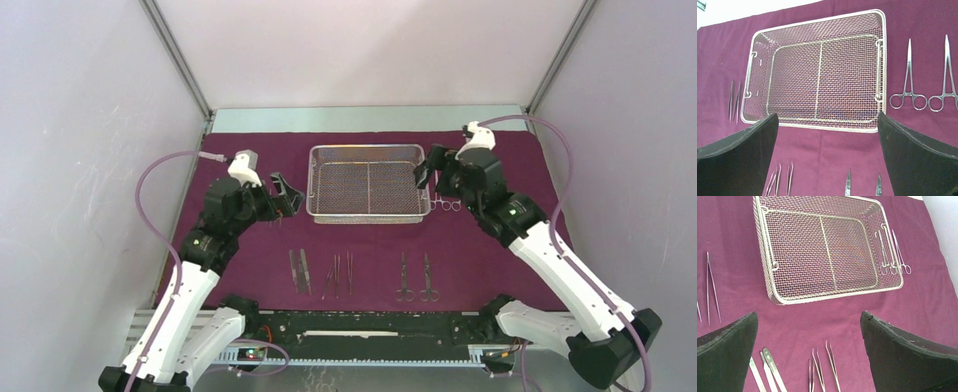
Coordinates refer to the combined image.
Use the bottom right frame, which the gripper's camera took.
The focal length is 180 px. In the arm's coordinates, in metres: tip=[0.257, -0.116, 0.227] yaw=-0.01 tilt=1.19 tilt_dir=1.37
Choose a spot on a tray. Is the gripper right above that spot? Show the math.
Tray: at (764, 257)
Where the gripper would land: (762, 330)
Error right in the image ≈ -0.012 m
Error up in the image ≈ 0.130 m
Image right, in the arm's axes = (cos(yaw), sin(yaw)) = (cos(-0.01), sin(-0.01)) = (1.000, -0.010)
Image up, in the arm's axes = (-sin(yaw), cos(yaw)) = (0.010, 1.000)
Move = error right × image right + error up × image up = -0.012 × (1.000, -0.010) + 0.130 × (0.010, 1.000) = (-0.011, 0.130) m
New position = tip + move = (0.257, -0.116) + (-0.011, 0.130) = (0.246, 0.014) m
Distance to move = √((-0.011)² + 0.130²) = 0.130 m
Lined up (within 0.02 m)? 0.130 ≥ 0.02, so no
